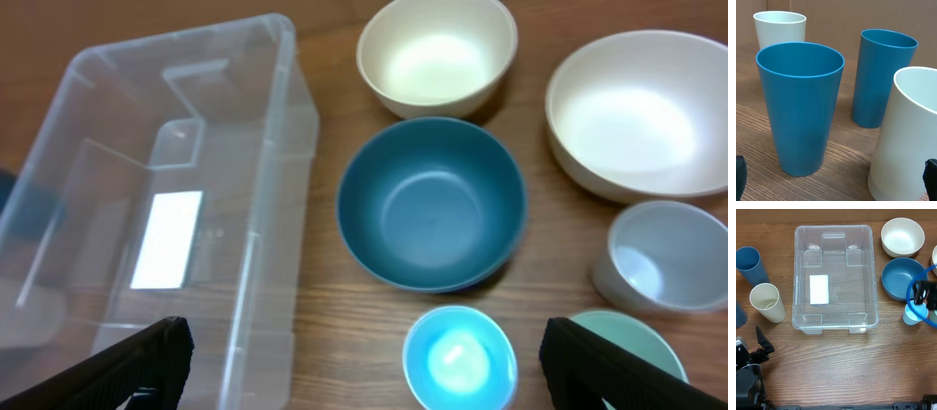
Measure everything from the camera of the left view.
Q1. how far is the hand from the light blue cup at pixel x=458, y=356 at the finger tips
Round it.
A1. ~0.26 metres.

Q2. Tell me whether the grey cup at pixel x=666, y=256 is left or right of the end effector.
A2. Right.

Q3. wrist view, fingers at the cream bowl at pixel x=436, y=55, up or down?
A3. Up.

Q4. Please say whether the cream bowl at pixel x=436, y=55 lies to the right of the robot's hand. (Y/N)
A4. Y.

Q5. How distant is the blue bowl at pixel x=432, y=205 from the gripper fingertips? Round it.
A5. ~0.31 metres.

Q6. Can you tell me the distance from the gripper's fingers to the white bowl at pixel x=642, y=108? Round it.
A6. ~0.42 metres.

Q7. Compute the distance along the gripper's forward axis from the finger tips to the cream bowl at pixel x=436, y=55. Round it.
A7. ~0.43 metres.

